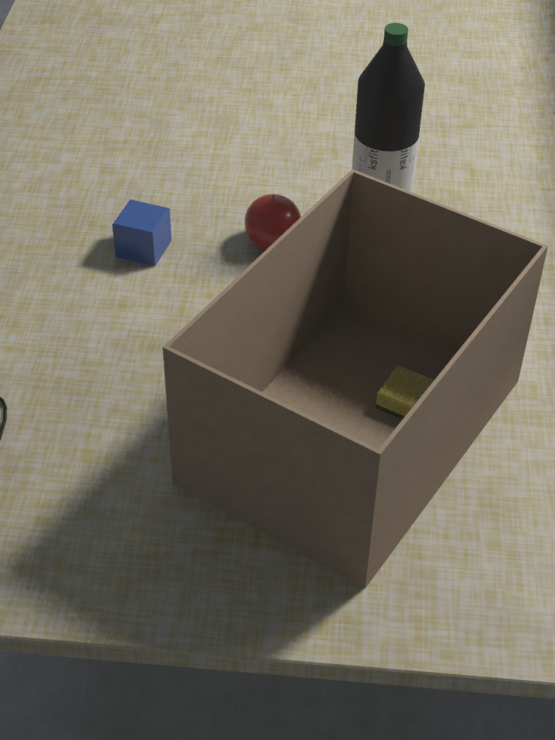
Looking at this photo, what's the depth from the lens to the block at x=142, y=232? around 1.65 m
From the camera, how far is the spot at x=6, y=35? around 2.12 m
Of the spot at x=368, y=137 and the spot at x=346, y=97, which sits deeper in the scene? the spot at x=346, y=97
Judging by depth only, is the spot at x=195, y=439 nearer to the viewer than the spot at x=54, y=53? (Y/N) Y
